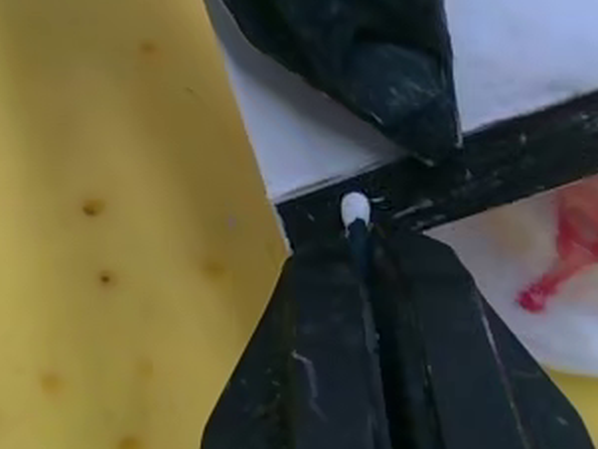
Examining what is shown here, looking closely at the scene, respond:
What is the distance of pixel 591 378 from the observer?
210 mm

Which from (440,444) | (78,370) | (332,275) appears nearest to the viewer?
(440,444)

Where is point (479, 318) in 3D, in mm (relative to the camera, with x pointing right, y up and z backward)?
(18, -9, -77)

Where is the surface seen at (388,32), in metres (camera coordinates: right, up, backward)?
(0.012, 0.025, -0.101)

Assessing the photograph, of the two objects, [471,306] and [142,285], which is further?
[142,285]

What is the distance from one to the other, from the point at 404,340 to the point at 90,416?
10.6 centimetres

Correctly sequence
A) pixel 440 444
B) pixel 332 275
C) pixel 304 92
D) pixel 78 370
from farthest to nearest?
pixel 78 370 → pixel 304 92 → pixel 332 275 → pixel 440 444

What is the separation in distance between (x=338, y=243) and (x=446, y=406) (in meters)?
0.034

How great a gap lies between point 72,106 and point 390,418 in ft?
0.459

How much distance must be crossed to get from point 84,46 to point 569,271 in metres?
0.131

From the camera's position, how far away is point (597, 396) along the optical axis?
208 mm

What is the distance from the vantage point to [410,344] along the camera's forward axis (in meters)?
0.074

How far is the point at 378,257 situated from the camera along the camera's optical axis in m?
0.093

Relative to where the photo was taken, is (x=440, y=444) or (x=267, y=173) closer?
(x=440, y=444)

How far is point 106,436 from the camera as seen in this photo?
162 mm

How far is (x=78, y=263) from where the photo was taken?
17.3 centimetres

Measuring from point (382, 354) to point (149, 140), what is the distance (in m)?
0.126

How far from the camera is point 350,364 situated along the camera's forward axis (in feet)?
0.232

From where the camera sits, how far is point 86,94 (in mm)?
189

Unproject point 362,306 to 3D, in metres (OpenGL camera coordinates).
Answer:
(0.007, -0.008, -0.080)

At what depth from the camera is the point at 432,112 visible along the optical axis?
0.333 ft

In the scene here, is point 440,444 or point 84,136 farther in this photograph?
point 84,136

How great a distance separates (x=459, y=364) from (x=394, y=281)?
0.017 meters
